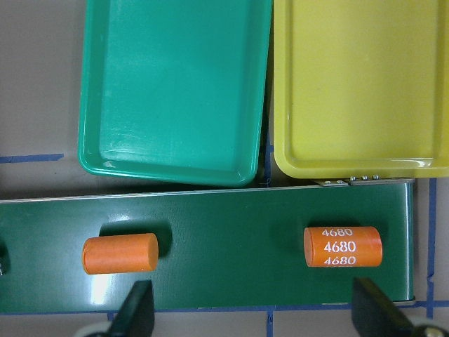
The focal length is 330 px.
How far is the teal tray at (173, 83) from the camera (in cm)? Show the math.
Actual size ≈ 25.0 cm
Edge pixels: (82, 82), (263, 94)
Apparent size = sqrt((263 - 82)^2 + (94 - 82)^2) = 181 px
Distance = focal length * actual size / apparent size = 330 * 25.0 / 181 = 45.6 cm
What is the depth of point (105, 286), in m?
0.42
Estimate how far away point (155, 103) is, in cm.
47.1
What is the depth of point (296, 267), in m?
0.41
